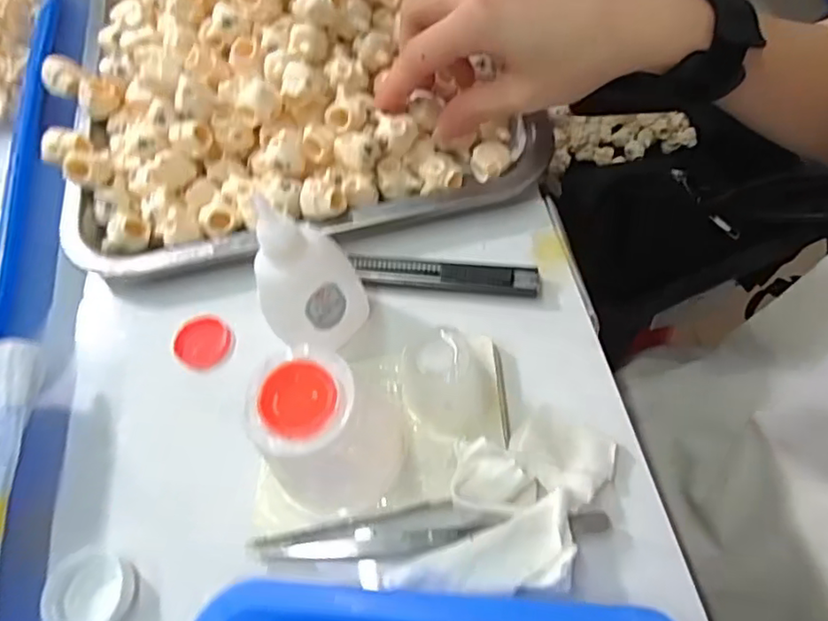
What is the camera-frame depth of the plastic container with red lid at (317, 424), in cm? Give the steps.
Edges: (327, 353), (327, 517)
True span parallel to the image plane ≈ 6.2 cm
Span in pixels = 517 - 353 = 164 px
Focal length ≈ 600 px
Distance from the camera = focal length · true span / span in pixels = 600 · 6.2 / 164 = 22.7 cm
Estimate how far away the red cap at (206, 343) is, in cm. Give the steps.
Edges: (172, 344), (234, 344)
True span parallel to the image plane ≈ 3.0 cm
Span in pixels = 234 - 172 = 62 px
Distance from the camera = focal length · true span / span in pixels = 600 · 3.0 / 62 = 29.0 cm
